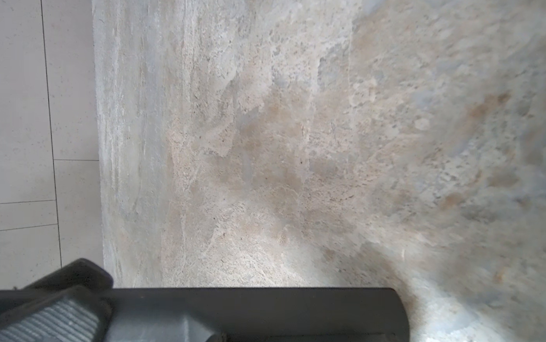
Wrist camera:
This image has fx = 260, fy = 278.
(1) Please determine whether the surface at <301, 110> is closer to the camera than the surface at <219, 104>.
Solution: yes
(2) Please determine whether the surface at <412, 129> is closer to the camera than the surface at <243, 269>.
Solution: yes
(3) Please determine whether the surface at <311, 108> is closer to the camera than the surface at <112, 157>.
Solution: yes
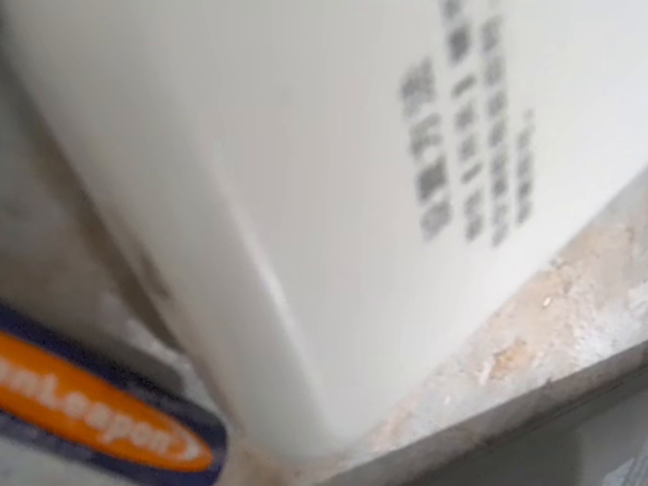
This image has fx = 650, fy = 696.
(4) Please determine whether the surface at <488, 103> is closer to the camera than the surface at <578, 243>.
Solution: yes
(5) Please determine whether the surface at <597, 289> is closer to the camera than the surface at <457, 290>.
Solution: no
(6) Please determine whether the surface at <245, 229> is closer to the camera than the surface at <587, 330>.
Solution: yes
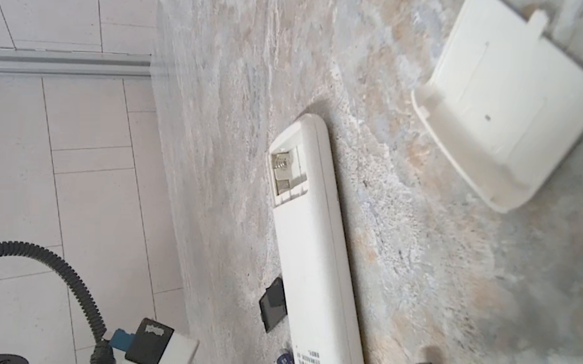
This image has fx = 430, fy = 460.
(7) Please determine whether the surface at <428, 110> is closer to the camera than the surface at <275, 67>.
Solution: yes
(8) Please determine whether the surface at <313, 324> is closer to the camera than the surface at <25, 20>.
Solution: yes
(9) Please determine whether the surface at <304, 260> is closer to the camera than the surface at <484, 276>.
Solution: no
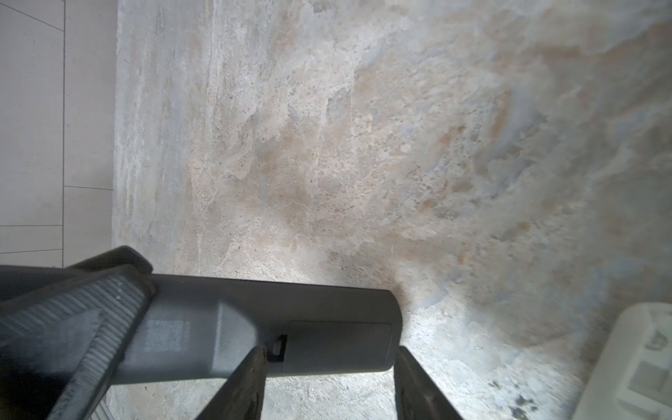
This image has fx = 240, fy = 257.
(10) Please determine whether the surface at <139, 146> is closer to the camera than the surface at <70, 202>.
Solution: yes
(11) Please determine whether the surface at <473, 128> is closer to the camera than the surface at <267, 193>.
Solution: yes
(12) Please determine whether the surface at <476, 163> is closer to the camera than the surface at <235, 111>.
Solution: yes
